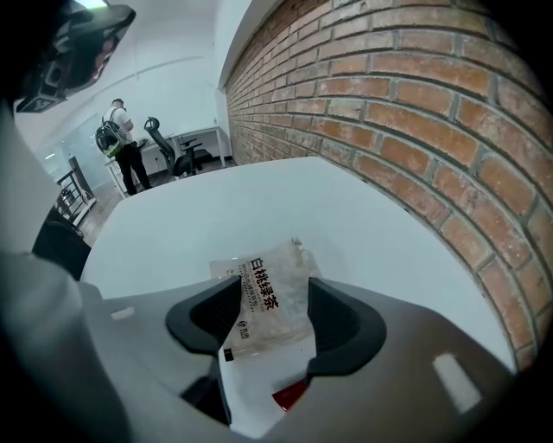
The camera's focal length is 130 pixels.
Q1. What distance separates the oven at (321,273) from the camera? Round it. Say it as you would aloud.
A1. oven not visible

